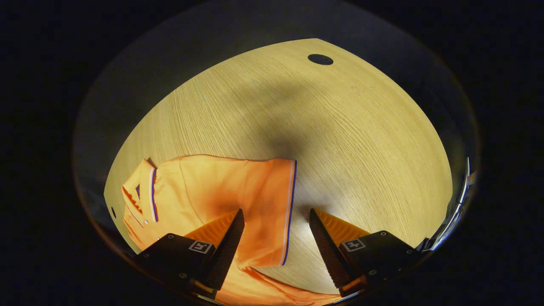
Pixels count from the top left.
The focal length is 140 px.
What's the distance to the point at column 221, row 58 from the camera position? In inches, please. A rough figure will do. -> 8 inches
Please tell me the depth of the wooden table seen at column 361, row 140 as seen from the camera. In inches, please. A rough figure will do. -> 6 inches
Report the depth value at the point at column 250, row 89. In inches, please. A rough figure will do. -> 7 inches
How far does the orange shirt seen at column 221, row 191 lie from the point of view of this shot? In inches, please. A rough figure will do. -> 6 inches
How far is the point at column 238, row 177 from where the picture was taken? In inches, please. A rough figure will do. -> 6 inches
